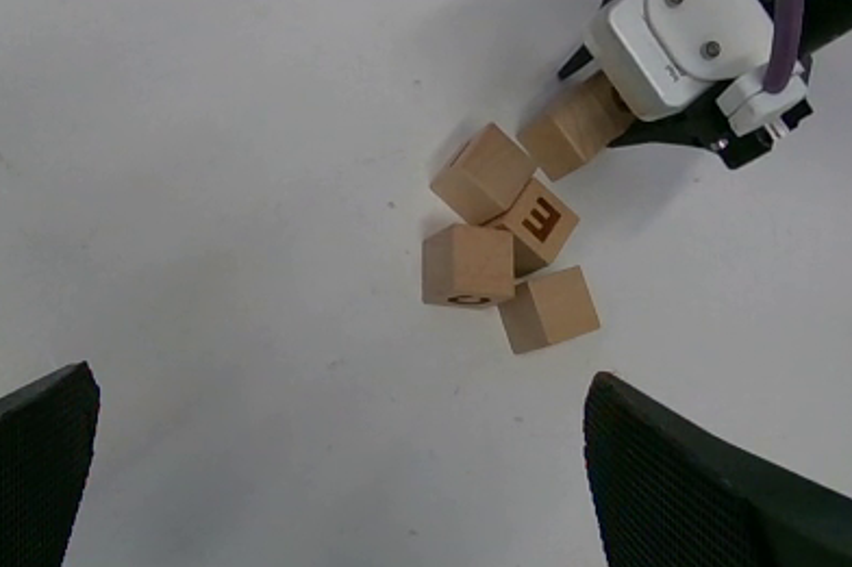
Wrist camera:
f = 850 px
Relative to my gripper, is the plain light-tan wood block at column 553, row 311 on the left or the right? It's right for the plain light-tan wood block at column 553, row 311.
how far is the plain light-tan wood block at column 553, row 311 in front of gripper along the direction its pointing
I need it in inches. I'd say 5.8in.
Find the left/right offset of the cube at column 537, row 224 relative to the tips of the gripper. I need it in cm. That's 7.8cm right.
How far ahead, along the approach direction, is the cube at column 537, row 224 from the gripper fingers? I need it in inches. That'd be 7.1in.
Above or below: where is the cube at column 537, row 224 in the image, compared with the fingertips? In the image, the cube at column 537, row 224 is above the fingertips.
